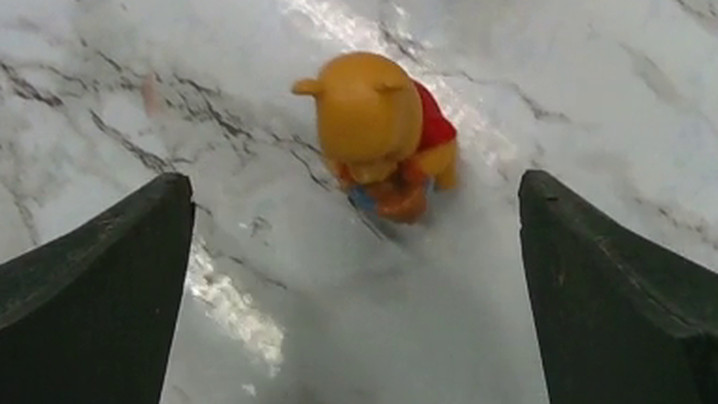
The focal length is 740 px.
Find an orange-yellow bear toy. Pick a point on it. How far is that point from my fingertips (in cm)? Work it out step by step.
Where the fingertips would meet: pixel (352, 193), depth ≈ 14.9 cm
Orange-yellow bear toy: pixel (387, 143), depth ≈ 14.8 cm
Ahead = object depth − fingertip depth = 14.8 − 14.9 = -0.1 cm
Right of the fingertips ≈ 0.7 cm
Down from the fingertips ≈ -1.0 cm
Straight-line distance = √(ahead² + right² + down²) = √((-0.1)² + 0.7² + (-1.0)²) = 1.2 cm
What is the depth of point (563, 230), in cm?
11.3
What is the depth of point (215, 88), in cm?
20.4
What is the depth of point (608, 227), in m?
0.111
